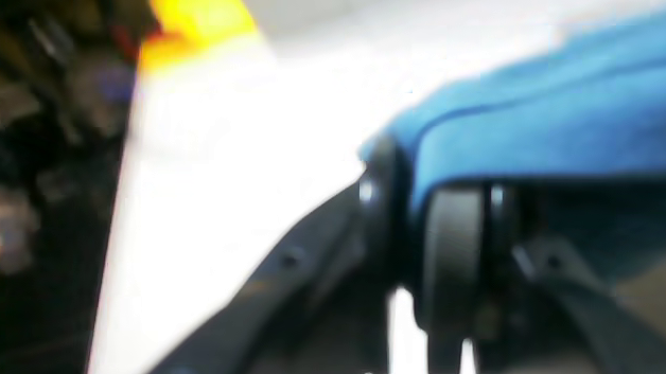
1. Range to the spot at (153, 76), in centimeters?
70.8
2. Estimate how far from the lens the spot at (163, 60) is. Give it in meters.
0.716
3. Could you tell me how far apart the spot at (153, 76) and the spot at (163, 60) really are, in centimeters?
2.4
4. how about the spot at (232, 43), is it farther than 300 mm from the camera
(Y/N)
Y
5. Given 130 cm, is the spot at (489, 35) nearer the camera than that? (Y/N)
Y
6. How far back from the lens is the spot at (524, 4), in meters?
0.535
